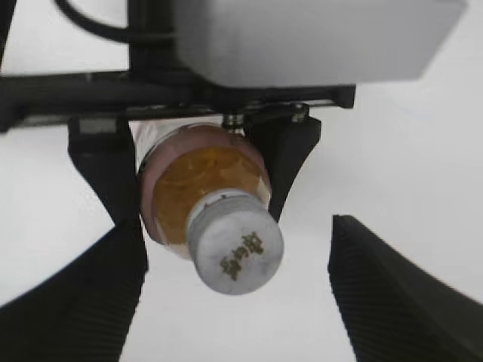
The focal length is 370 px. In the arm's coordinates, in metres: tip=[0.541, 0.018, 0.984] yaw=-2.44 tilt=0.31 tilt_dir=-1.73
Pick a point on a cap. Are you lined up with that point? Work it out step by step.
Cap: at (235, 251)
Spot straight below the gripper: (239, 244)
Gap right in the image ~ -0.004 m
Gap up in the image ~ 0.005 m
Image right, in the arm's axes = (cos(yaw), sin(yaw)) = (cos(-2.44), sin(-2.44)) = (-0.764, -0.645)
Image up, in the arm's axes = (-sin(yaw), cos(yaw)) = (0.645, -0.764)
Move = gap right * image right + gap up * image up = -0.004 * (-0.764, -0.645) + 0.005 * (0.645, -0.764) = (0.006, -0.001) m
Goal = tip + move = (0.541, 0.018) + (0.006, -0.001) = (0.547, 0.017) m
Length of the move = sqrt(0.006**2 + (-0.001)**2) = 0.006 m
Lined up (within 0.02 m)? 0.006 < 0.02, so yes
